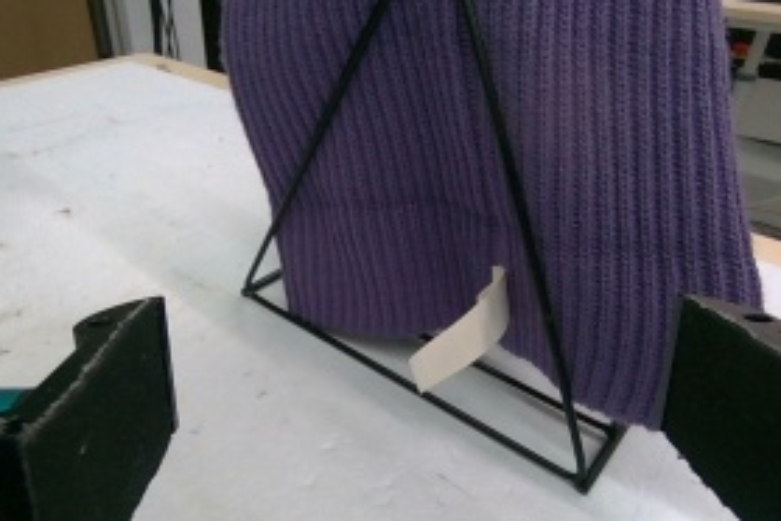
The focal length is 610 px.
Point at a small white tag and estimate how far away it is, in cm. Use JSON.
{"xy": [474, 334], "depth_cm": 21.4}
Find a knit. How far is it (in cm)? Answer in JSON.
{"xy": [603, 35], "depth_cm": 17.8}
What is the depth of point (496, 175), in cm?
20.3
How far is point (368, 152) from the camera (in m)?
0.236
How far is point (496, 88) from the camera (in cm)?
19.0
